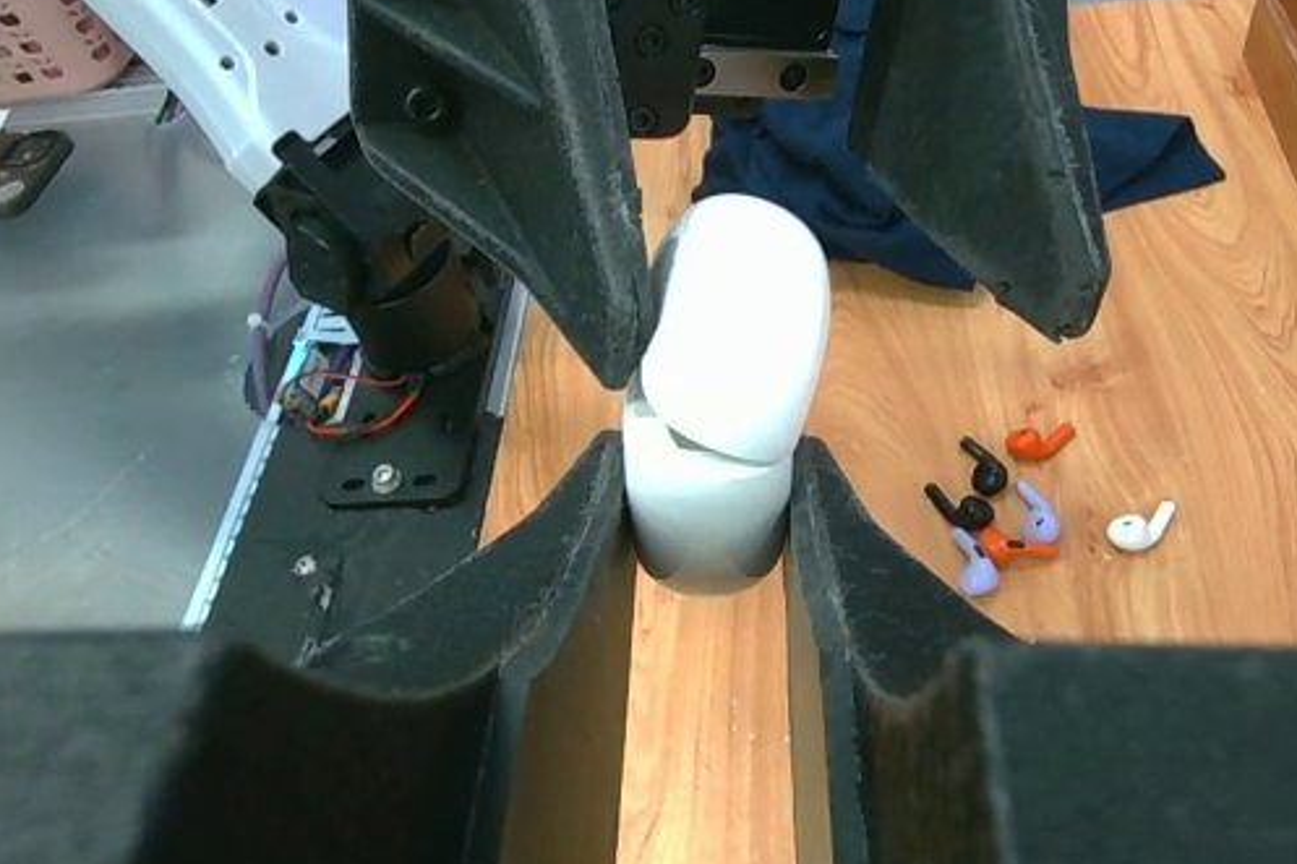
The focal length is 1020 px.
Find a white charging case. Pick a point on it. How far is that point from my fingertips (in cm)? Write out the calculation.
Where the fingertips would meet: at (715, 461), depth ~ 14.9 cm
White charging case: at (724, 387), depth ~ 11.5 cm
Ahead = object depth - fingertip depth = 11.5 - 14.9 = -3.4 cm
Right of the fingertips ~ 0.2 cm
Down from the fingertips ~ -1.3 cm
Straight-line distance = sqrt(ahead**2 + right**2 + down**2) = sqrt((-3.4)**2 + 0.2**2 + (-1.3)**2) = 3.6 cm
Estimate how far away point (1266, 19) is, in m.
0.59
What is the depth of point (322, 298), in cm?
46.0
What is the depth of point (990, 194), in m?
0.16
